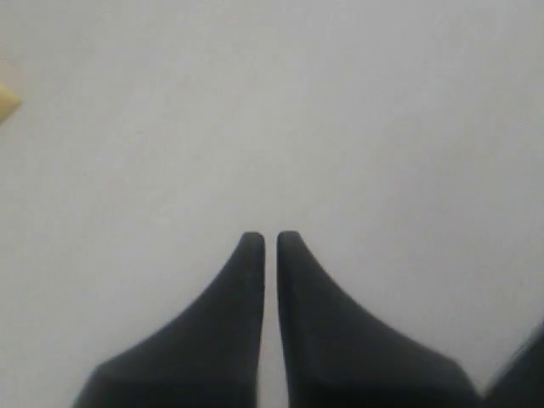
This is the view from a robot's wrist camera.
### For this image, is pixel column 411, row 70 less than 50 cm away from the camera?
yes

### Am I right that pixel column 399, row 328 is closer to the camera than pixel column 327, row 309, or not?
no

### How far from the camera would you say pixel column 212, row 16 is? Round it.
roughly 21 cm

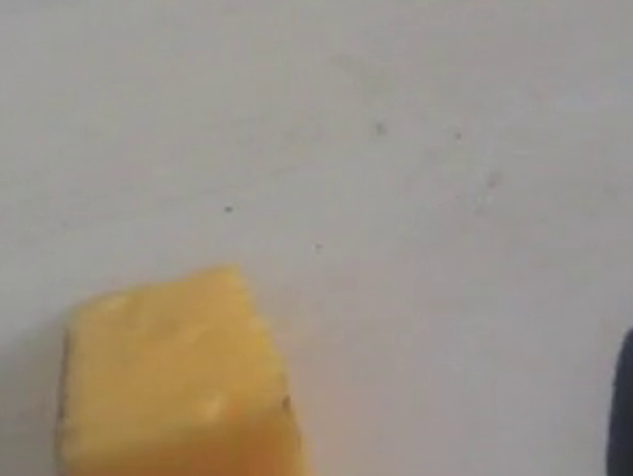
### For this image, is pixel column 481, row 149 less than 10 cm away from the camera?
no

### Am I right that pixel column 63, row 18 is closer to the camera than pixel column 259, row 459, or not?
no

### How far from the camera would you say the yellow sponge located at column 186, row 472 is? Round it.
roughly 15 cm

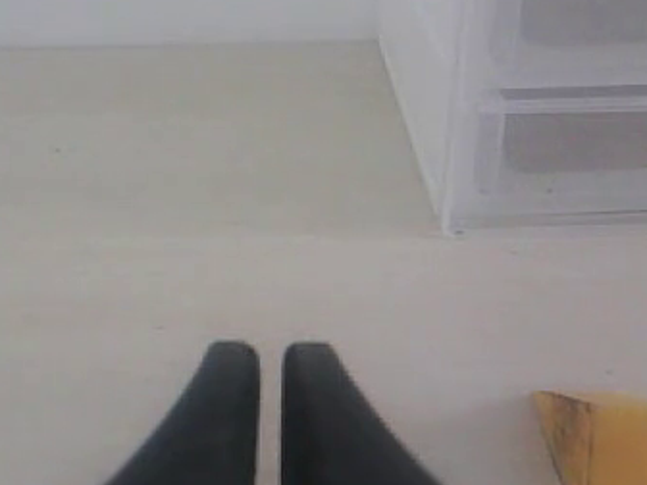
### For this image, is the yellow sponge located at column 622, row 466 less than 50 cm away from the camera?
yes

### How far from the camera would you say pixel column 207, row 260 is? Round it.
roughly 46 cm

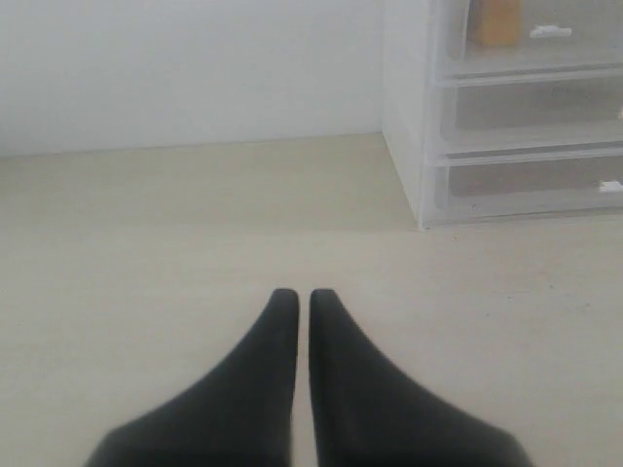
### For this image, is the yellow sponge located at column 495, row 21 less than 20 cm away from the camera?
no

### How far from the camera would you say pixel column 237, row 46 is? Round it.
roughly 60 cm

